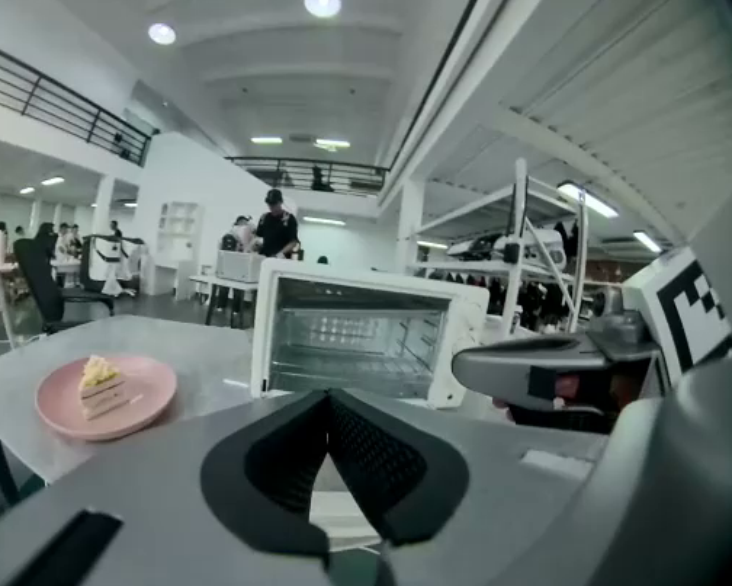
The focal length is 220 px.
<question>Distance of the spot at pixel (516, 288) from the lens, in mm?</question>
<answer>1044 mm</answer>
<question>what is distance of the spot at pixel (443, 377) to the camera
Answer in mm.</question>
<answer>416 mm</answer>
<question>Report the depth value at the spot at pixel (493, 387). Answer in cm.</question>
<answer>12.7 cm</answer>
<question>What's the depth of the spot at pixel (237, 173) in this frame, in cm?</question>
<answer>332.0 cm</answer>
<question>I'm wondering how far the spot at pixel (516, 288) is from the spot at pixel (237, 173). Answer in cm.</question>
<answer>448.3 cm</answer>
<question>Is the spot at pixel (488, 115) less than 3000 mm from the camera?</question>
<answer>yes</answer>
